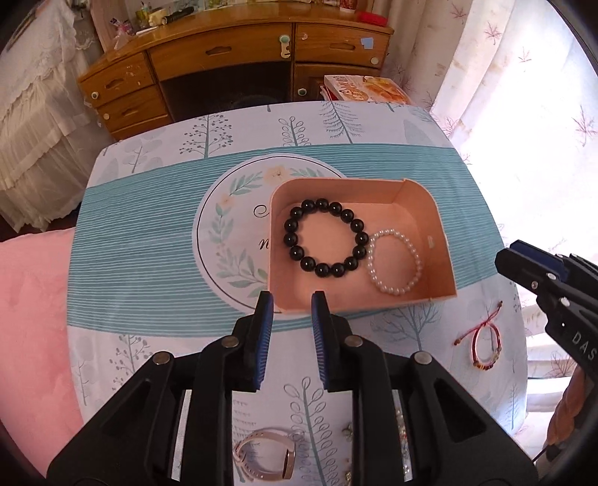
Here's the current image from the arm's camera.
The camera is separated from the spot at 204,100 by 0.734 m.
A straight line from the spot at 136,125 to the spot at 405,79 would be 1.080 m long.
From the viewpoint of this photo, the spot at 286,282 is 0.221 m away.
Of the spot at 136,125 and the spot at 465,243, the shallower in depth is the spot at 465,243.
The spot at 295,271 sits 0.227 m from the camera.
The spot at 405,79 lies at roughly 0.612 m from the camera.
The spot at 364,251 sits 0.228 m from the camera.
